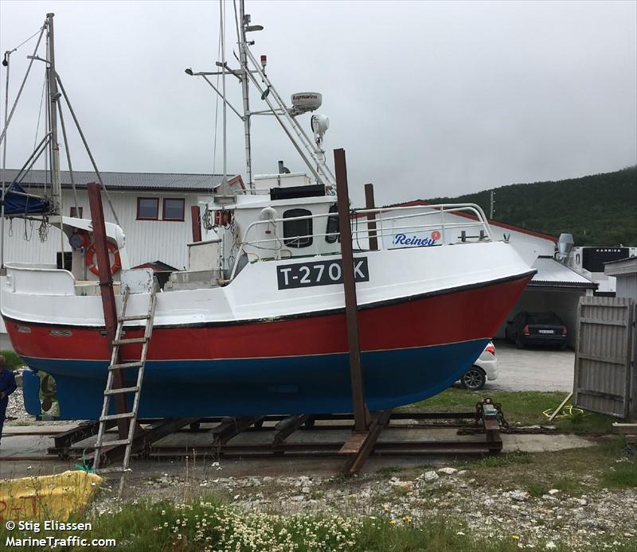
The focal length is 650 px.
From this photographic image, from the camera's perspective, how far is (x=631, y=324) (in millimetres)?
8391

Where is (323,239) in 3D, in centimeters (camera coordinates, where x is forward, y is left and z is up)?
(938, -8, 54)

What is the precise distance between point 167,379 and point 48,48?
5754mm

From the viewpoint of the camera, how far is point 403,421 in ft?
34.8

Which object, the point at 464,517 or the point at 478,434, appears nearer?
the point at 464,517

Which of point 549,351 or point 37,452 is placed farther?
point 549,351

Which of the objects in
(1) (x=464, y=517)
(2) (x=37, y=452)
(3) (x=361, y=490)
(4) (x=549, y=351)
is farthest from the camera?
(4) (x=549, y=351)

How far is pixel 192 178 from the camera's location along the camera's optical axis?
24.6m

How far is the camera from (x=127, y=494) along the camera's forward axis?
691 cm

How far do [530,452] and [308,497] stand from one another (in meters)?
2.99

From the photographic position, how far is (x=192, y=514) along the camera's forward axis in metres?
4.73

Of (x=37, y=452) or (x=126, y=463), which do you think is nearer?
(x=126, y=463)

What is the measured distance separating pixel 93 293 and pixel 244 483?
12.6 ft

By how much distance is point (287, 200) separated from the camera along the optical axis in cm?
934

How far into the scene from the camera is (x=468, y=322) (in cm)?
826

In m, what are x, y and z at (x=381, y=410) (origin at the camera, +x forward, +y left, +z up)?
(8.66, -0.85, -1.80)

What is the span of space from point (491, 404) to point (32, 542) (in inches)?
241

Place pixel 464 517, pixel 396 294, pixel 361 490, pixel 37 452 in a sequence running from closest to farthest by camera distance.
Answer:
pixel 464 517 < pixel 361 490 < pixel 396 294 < pixel 37 452

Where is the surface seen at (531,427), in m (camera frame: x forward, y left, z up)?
(9.16, -3.02, -2.15)

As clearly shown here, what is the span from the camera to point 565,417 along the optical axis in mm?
9609

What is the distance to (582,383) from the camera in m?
9.20

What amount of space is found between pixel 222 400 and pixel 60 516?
4.14 m

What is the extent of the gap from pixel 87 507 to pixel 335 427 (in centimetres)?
547
